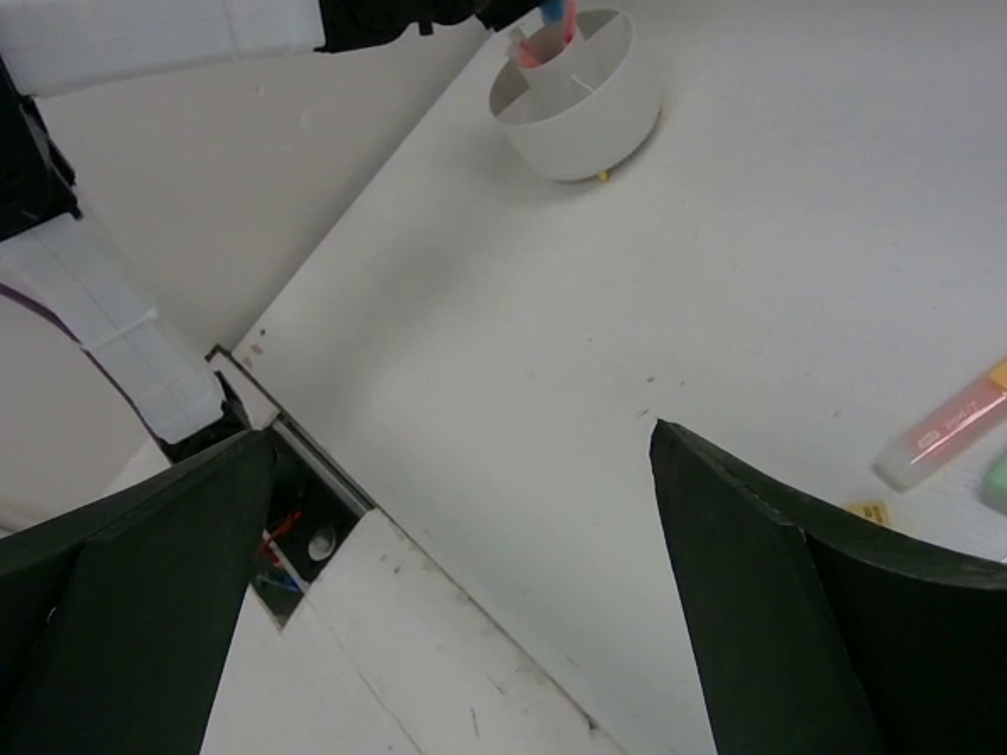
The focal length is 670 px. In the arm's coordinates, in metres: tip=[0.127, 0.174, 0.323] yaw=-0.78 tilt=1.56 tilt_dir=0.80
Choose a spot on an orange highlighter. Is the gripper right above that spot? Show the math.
Orange highlighter: pixel (985, 401)
Going straight down, the gripper lands at: (776, 699)
Offset right in the picture ≈ 0.152 m
Offset up in the picture ≈ 0.129 m
Picture right, in the arm's axes = (cos(yaw), sin(yaw)) = (cos(-0.78), sin(-0.78)) = (0.711, -0.703)
Picture up, in the arm's axes = (-sin(yaw), cos(yaw)) = (0.703, 0.711)
Move = offset right × picture right + offset up × picture up = 0.152 × (0.711, -0.703) + 0.129 × (0.703, 0.711) = (0.199, -0.015) m
Target = tip + move = (0.127, 0.174) + (0.199, -0.015) = (0.326, 0.159) m
Distance to move = √(0.199² + (-0.015)²) = 0.200 m
Lined up (within 0.02 m)? 0.200 ≥ 0.02, so no
